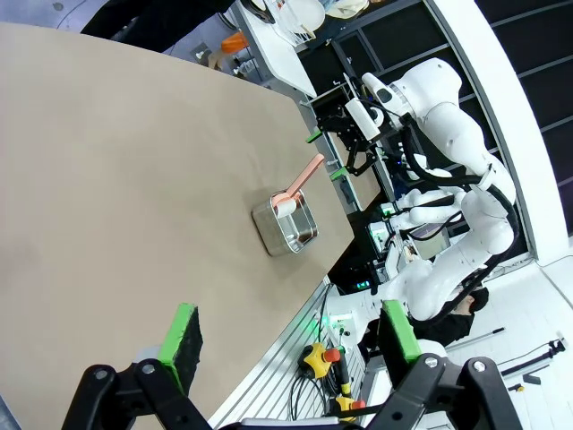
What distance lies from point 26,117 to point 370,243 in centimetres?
201.2

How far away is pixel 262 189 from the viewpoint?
0.722 metres

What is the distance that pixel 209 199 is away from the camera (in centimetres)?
54.4

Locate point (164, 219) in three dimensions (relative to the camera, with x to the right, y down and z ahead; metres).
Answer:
(-0.171, 0.000, 0.436)

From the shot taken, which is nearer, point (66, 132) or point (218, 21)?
point (66, 132)

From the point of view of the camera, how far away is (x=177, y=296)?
0.406m

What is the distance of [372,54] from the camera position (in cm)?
369.1

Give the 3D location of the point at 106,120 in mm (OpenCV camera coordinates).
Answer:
(-250, -139, 393)

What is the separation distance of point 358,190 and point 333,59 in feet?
8.563

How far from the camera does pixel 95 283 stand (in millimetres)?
307

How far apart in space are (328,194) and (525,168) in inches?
144.51

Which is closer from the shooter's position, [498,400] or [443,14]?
[498,400]

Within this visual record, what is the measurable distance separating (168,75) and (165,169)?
0.718 ft

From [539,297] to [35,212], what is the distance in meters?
4.001

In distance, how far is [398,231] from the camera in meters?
2.239

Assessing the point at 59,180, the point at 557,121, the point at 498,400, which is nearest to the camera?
the point at 498,400

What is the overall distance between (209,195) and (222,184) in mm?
53

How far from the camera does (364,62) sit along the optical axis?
3.791 metres

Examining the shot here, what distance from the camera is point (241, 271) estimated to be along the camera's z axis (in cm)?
54.6

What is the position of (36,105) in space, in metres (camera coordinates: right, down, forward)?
(-0.301, -0.139, 0.292)

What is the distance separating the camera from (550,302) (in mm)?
2542

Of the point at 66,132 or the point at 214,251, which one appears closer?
the point at 66,132

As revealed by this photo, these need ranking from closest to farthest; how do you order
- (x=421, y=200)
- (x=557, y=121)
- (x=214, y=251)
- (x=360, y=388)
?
(x=214, y=251)
(x=360, y=388)
(x=421, y=200)
(x=557, y=121)
